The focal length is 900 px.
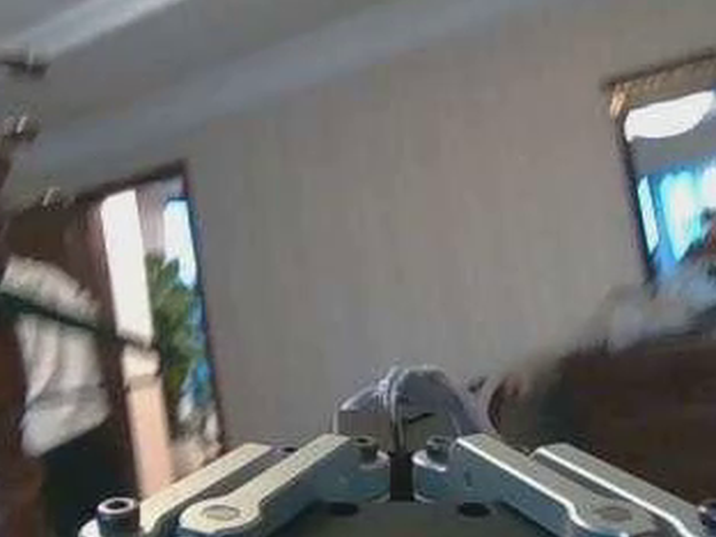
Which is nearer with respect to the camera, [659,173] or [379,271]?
[659,173]

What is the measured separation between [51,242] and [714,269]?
3.567 meters

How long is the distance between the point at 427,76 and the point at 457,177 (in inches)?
19.22

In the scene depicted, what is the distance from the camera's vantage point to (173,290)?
509.0 centimetres

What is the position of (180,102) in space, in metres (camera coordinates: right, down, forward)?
(-0.989, -0.929, 4.946)

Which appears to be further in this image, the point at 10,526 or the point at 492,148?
the point at 492,148

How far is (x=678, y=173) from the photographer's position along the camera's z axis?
3458mm

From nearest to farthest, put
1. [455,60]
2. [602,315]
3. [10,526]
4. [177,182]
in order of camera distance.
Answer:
[10,526], [602,315], [455,60], [177,182]

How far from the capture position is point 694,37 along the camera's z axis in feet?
11.224

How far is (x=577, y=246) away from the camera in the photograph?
3.732m

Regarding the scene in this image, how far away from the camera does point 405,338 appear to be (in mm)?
4217

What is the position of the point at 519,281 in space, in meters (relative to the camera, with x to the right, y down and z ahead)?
(0.694, 0.050, 3.887)

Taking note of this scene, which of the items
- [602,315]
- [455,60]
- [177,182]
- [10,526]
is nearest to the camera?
[10,526]

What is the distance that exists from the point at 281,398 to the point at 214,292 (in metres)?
0.693

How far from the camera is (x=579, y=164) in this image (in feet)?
12.147

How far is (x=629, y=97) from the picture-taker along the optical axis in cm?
353.7

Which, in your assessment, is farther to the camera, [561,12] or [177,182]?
[177,182]

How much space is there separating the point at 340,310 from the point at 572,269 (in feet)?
3.917

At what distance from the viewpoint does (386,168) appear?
4221 millimetres

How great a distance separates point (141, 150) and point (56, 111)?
1.695ft

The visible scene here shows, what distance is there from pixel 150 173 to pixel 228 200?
23.97 inches

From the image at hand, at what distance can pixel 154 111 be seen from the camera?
5.055 m

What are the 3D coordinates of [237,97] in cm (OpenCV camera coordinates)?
(-63.7, -90.9, 471.5)
